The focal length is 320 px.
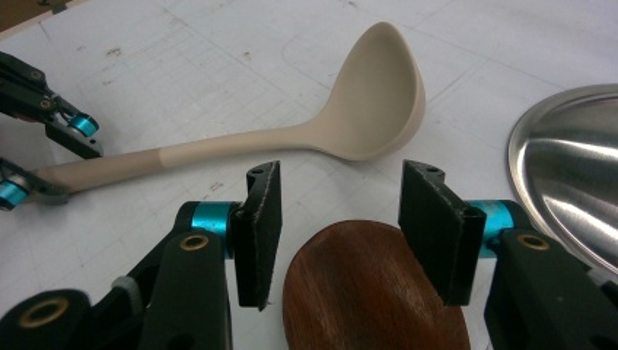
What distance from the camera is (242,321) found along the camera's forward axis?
147mm

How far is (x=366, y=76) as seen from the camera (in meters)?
0.20

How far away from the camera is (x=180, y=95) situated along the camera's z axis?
266 millimetres

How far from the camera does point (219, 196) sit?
0.20m

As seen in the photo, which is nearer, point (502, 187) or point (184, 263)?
point (184, 263)

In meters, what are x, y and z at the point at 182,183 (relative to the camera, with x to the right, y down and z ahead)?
(-0.082, 0.005, 0.206)

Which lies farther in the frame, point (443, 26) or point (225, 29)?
point (225, 29)

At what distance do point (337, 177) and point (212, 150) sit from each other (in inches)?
3.34

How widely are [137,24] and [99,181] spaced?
0.24 metres

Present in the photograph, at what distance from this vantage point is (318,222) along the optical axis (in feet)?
0.56

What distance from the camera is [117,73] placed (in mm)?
305

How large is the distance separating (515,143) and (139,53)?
1.123 feet

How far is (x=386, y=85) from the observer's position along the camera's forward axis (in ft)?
0.60

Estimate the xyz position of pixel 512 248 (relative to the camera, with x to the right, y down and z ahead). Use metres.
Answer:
(0.042, 0.015, 0.064)

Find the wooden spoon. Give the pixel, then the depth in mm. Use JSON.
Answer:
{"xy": [372, 290], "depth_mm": 137}

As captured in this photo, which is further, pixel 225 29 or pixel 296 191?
pixel 225 29

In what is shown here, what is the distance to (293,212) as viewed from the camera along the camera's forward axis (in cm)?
17.8

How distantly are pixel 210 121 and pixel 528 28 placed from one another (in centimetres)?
25.3
